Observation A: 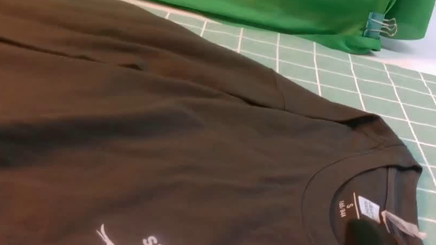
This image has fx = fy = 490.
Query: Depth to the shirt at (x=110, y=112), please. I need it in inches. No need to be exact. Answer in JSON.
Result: {"value_in": 16}
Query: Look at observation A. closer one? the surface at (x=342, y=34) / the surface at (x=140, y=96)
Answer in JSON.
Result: {"value": "surface at (x=140, y=96)"}
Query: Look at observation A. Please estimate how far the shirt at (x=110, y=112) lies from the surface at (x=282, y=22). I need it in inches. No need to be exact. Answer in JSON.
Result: {"value_in": 13}
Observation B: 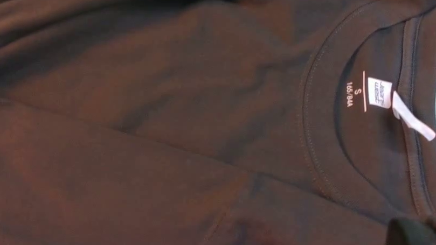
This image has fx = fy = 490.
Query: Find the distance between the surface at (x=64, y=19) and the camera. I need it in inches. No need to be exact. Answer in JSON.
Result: {"value_in": 13}
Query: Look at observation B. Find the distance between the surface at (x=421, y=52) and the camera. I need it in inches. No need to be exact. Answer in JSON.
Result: {"value_in": 14}
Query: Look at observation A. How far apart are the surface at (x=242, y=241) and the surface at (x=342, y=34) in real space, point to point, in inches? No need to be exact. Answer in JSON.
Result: {"value_in": 16}
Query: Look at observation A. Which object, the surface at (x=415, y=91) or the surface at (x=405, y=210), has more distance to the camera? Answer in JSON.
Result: {"value": "surface at (x=415, y=91)"}
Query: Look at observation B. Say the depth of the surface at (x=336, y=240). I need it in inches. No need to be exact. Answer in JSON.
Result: {"value_in": 12}
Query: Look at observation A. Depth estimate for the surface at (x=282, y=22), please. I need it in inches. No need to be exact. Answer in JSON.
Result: {"value_in": 25}
